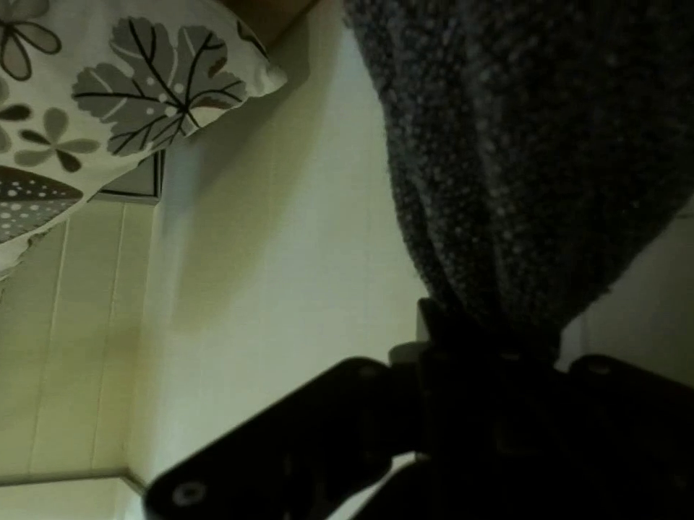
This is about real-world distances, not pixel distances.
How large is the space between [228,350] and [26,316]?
452 millimetres

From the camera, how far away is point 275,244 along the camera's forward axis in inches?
19.41

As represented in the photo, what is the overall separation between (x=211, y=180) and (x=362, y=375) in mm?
600

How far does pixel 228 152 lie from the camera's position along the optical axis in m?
0.637

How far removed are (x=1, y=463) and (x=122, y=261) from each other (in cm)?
34.6

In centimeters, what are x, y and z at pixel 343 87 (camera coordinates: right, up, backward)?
(-0.3, 13.8, -42.4)

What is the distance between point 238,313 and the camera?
55.1cm

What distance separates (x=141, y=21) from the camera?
1.241 feet

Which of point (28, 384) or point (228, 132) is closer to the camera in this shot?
point (228, 132)

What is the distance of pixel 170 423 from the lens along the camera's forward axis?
2.334 feet

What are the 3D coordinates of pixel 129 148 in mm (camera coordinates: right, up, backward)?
(-170, 87, -416)

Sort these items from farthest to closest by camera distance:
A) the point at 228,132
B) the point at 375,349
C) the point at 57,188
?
the point at 228,132
the point at 57,188
the point at 375,349

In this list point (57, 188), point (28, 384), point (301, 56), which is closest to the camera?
point (57, 188)

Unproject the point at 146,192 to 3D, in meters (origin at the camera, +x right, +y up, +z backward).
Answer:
(-0.346, 0.117, -0.921)

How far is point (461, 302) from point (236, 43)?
0.370 m

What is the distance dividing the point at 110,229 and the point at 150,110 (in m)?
0.553

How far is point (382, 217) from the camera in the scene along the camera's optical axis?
14.34 inches

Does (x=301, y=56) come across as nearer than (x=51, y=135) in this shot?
No

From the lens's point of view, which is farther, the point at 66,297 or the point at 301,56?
the point at 66,297

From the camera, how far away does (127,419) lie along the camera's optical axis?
885 millimetres

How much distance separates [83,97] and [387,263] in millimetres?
237

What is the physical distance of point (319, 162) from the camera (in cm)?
44.4

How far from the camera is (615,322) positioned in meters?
0.224
